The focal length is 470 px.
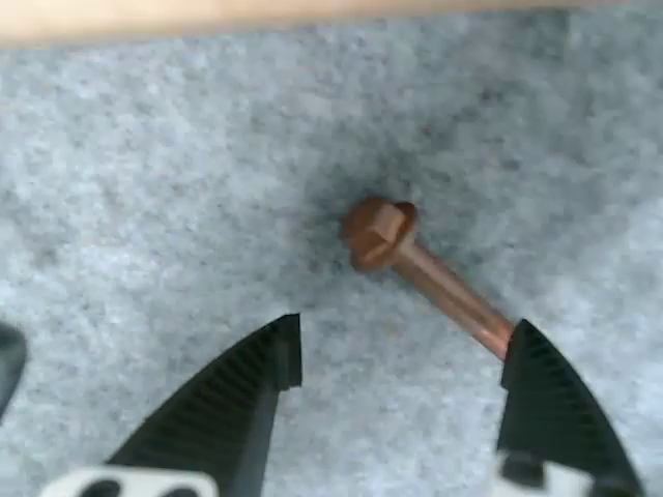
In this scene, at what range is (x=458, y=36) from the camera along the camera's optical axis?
0.107 meters

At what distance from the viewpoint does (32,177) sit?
11.7 centimetres

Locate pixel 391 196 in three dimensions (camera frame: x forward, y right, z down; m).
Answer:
(0.122, 0.016, -0.014)

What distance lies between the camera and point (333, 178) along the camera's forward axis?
0.119m

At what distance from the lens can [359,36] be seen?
0.106 metres

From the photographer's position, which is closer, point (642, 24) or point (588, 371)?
point (642, 24)

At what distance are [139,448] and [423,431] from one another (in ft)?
0.326

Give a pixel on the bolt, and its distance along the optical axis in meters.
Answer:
(425, 273), 0.118 meters

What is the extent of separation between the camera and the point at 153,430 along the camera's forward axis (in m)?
0.088

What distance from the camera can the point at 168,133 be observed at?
0.114 meters

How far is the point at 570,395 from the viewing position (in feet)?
0.296

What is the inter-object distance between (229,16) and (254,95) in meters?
0.017

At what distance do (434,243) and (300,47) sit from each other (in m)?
0.060

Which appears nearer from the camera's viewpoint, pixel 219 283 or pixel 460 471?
pixel 219 283

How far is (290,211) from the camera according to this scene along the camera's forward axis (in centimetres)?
12.2

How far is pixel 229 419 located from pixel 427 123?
0.265ft

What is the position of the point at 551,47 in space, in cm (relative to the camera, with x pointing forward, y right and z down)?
(10.9, 5.1, -4.7)

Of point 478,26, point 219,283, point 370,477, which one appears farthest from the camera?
point 370,477
